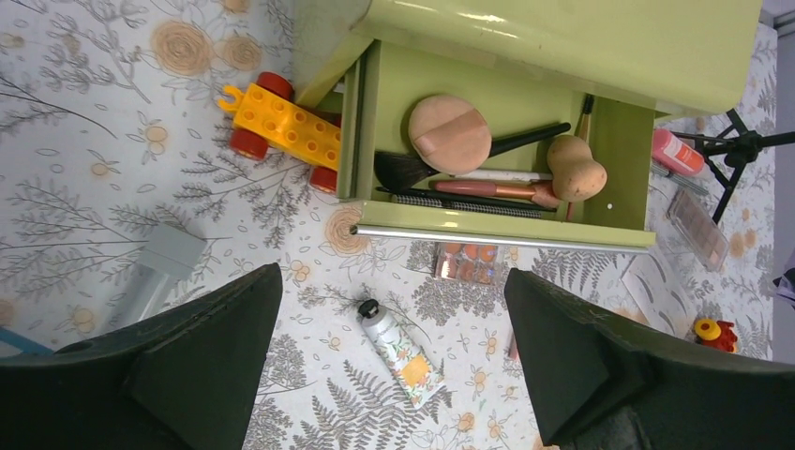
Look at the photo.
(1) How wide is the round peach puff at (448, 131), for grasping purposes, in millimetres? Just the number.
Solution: 59
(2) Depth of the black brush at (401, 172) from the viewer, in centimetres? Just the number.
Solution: 26.3
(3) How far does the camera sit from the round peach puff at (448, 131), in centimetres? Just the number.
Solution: 26.7
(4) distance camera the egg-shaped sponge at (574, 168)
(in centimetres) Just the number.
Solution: 30.0
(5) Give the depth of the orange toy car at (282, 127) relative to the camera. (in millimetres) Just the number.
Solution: 290
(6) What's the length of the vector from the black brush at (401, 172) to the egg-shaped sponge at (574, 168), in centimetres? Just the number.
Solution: 13.4
